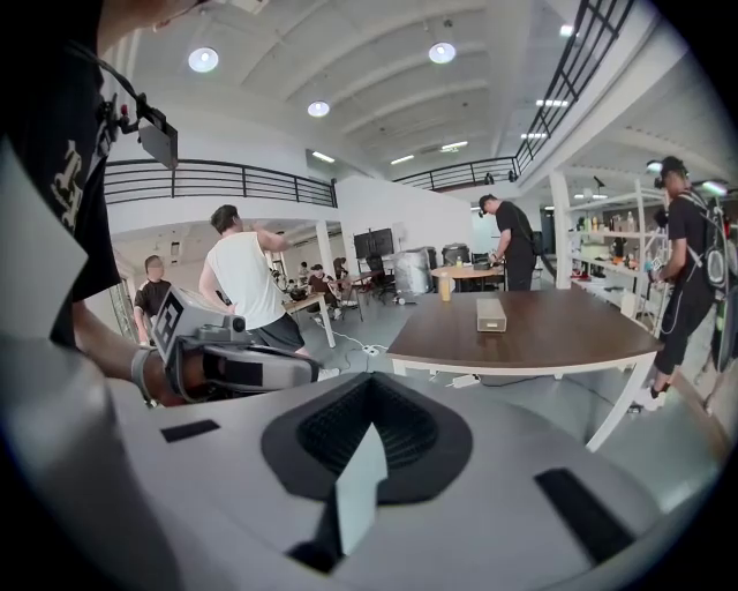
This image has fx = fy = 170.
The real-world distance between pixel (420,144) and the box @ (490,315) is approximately 894 centimetres.
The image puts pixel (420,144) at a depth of 637 centimetres.
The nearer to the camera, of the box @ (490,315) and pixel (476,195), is the box @ (490,315).
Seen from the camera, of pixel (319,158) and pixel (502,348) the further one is pixel (319,158).
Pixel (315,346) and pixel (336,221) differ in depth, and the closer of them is pixel (315,346).
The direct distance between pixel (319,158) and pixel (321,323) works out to 687 centimetres.
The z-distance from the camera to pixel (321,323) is 316 centimetres.
